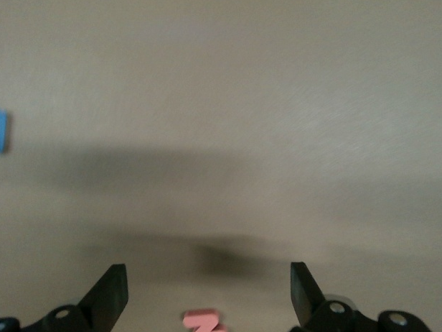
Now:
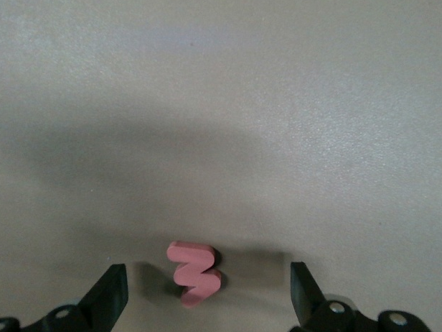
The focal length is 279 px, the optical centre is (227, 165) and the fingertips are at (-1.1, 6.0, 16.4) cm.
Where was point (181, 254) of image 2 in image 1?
[194, 320]
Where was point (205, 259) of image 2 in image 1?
[211, 320]
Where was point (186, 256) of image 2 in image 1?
[197, 322]
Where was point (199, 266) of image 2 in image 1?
[208, 327]
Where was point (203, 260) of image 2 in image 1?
[210, 321]
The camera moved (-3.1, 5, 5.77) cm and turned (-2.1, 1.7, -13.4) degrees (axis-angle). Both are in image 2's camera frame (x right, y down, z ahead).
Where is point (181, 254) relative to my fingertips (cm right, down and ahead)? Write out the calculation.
Same point in image 1: (194, 320)
Lens distortion: small
Corrected for the turn = (194, 320) rotated by (2.1, -1.7, 13.4) degrees = (153, 295)
Shift in y = 295 - 254 = 41 px
Pixels from centre = 295 - 165 = 130 px
Depth = (focal length * move down - pixels from centre * move ahead) / shift = (279 * 5 - 130 * 5.77) / 41 = (1395 - 750.1) / 41 = 644.9 / 41 = 15.7 cm
Right of the camera = (x - centre x) * depth / focal length = (181 - 227) * 15.7 / 279 = -2.6 cm
Down from the camera = (y - centre y) * depth / focal length = (254 - 165) * 15.7 / 279 = 5.0 cm
From the fingertips = (right, down, depth) - fingertips = (-2.6, 5.0, 15.7) - (-1.1, 6.0, 16.4) = (-1.5, -1.0, -0.7) cm
If I closed now, would that point be between the fingertips? yes
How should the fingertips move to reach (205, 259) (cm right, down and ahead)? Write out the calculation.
Same point in image 1: (211, 320)
Lens distortion: small
Corrected for the turn = (211, 320) rotated by (2.1, -1.7, 13.4) degrees = (169, 299)
Shift in y = 299 - 259 = 40 px
Pixels from centre = 299 - 165 = 134 px
Depth = (focal length * move down - pixels from centre * move ahead) / shift = (279 * 5 - 134 * 5.77) / 40 = (1395 - 773.18) / 40 = 621.82 / 40 = 15.5 cm
Right of the camera = (x - centre x) * depth / focal length = (205 - 227) * 15.5 / 279 = -1.2 cm
Down from the camera = (y - centre y) * depth / focal length = (259 - 165) * 15.5 / 279 = 5.2 cm
From the fingertips = (right, down, depth) - fingertips = (-1.2, 5.2, 15.5) - (-1.1, 6.0, 16.4) = (-0.1, -0.8, -0.9) cm
If I closed now, would that point be between the fingertips? yes
